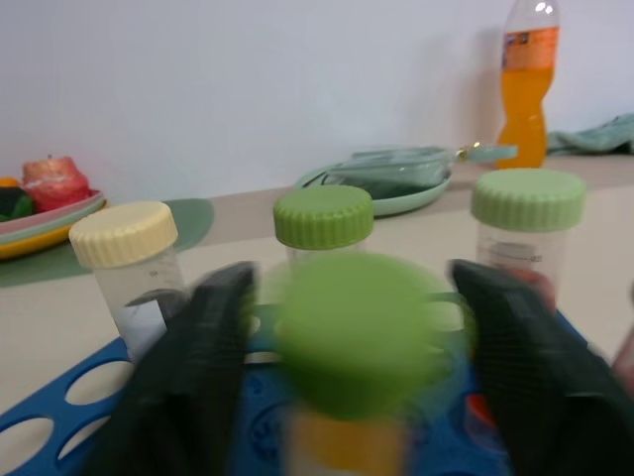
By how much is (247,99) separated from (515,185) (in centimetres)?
48.7

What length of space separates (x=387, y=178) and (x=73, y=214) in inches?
14.43

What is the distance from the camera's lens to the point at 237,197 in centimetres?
57.3

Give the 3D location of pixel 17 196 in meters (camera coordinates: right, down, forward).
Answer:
(-0.345, -0.049, 0.447)

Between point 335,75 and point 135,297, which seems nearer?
point 135,297

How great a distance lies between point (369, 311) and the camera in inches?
3.22

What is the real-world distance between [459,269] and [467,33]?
0.55m

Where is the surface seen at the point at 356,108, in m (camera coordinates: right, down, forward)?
(0.055, -0.188, 0.566)

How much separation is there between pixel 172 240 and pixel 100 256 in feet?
0.08

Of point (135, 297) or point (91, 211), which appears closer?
point (135, 297)

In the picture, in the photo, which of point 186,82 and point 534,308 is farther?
point 186,82

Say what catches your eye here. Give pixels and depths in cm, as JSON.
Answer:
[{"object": "green-capped yellow tube", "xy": [360, 347], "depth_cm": 7.4}]

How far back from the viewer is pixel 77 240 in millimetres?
130

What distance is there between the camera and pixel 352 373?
7.3cm

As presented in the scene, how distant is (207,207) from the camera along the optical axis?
54.6cm

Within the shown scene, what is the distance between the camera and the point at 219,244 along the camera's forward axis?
1.385ft

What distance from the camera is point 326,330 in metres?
0.08

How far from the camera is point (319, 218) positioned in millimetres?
115
